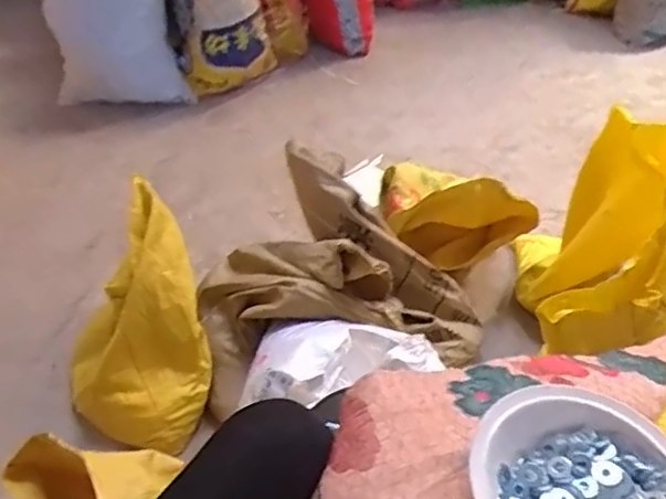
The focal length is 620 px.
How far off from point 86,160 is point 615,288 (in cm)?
104.0

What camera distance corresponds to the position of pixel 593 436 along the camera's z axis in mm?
501

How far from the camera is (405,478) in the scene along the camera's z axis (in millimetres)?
490

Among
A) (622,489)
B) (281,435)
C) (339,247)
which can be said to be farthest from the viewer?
(339,247)

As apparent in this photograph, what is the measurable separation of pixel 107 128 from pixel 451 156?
2.876 feet

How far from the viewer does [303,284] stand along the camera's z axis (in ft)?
3.336

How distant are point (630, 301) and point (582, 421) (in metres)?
0.451

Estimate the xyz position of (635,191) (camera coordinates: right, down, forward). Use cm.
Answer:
(54.8, -10.5, 112.0)

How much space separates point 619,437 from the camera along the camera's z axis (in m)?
0.496

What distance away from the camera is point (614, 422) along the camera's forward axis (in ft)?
1.638

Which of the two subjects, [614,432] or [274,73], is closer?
[614,432]

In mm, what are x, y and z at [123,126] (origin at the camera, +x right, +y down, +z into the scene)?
(-454, -267, 1340)

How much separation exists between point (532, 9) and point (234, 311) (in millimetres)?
1885

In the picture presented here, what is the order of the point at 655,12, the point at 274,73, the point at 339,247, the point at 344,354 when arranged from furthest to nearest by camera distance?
1. the point at 655,12
2. the point at 274,73
3. the point at 339,247
4. the point at 344,354

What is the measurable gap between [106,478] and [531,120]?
160.9 cm

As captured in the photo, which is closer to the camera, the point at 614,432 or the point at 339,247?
the point at 614,432

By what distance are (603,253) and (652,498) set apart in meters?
0.783

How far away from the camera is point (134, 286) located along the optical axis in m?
0.959

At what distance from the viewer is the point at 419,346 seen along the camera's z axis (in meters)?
0.854

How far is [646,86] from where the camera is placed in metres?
2.033

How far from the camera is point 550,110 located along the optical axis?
193.9 centimetres

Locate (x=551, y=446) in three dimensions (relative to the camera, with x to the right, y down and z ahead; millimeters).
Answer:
(177, 160, 500)

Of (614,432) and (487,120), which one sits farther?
(487,120)
